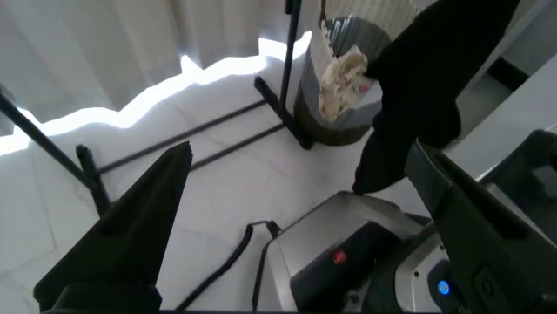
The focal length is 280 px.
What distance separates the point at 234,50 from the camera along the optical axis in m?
1.193

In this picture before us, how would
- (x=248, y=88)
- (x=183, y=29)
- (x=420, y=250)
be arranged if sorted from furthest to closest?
(x=248, y=88), (x=183, y=29), (x=420, y=250)

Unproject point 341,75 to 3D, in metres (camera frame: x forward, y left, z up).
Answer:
(0.645, -0.146, 0.190)

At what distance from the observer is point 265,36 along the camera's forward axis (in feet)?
3.980

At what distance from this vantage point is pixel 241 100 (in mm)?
1199

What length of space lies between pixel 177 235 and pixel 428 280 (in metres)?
0.719

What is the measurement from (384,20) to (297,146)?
1.826ft

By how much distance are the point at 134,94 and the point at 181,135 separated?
0.767 ft

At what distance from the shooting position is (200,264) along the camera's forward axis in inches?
33.17

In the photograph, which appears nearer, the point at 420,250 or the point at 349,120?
the point at 420,250

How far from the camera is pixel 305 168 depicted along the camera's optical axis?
1.059 meters

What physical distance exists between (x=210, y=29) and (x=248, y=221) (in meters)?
0.724

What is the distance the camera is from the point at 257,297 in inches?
23.54

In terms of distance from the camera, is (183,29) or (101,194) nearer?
(101,194)

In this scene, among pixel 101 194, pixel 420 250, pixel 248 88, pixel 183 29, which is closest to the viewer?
pixel 420 250

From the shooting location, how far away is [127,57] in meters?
0.959

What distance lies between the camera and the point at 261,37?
1204 mm

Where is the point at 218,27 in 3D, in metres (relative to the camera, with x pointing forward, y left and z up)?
(1.084, 0.223, 0.504)

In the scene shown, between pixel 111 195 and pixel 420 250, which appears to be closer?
pixel 420 250

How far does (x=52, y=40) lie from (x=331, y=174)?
0.970 meters

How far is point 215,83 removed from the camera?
1219 millimetres

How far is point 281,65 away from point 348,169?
0.584m

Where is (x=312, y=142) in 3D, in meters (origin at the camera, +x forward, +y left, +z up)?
(1.105, -0.135, 0.064)
